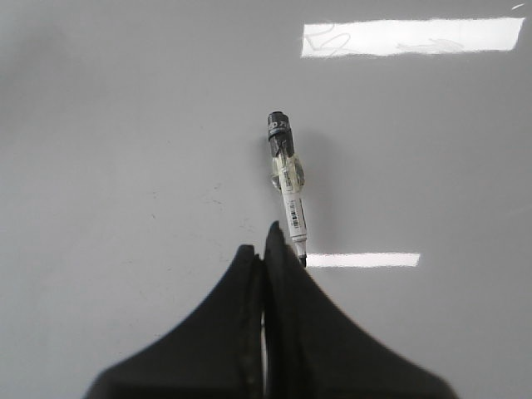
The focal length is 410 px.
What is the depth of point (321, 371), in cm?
5.9
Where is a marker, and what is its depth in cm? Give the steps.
Position in the image: (287, 170)
Edge pixels: (282, 113), (293, 241)
Size in the image = √((293 - 282)² + (241 - 113)²) = 128 px
Real size ≈ 11.1 cm
Depth = focal length × real size / size in the image = 410 × 11.1 / 128 = 35.6 cm
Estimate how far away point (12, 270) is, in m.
0.351
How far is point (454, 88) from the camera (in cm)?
40.1
